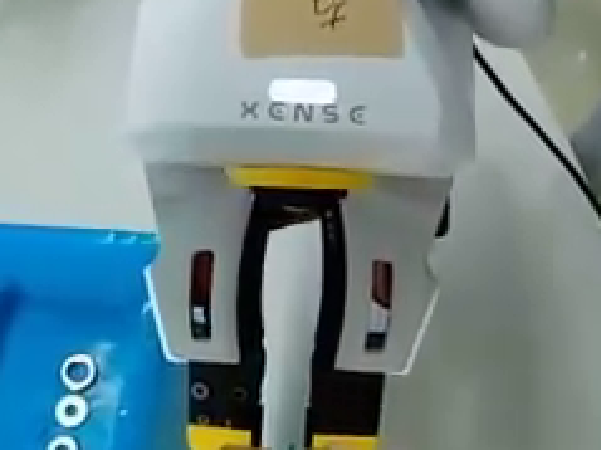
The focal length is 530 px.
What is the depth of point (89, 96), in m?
0.393
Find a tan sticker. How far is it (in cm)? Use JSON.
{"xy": [303, 13], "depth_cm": 7.8}
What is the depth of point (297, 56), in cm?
7.8
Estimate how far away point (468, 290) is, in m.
0.270
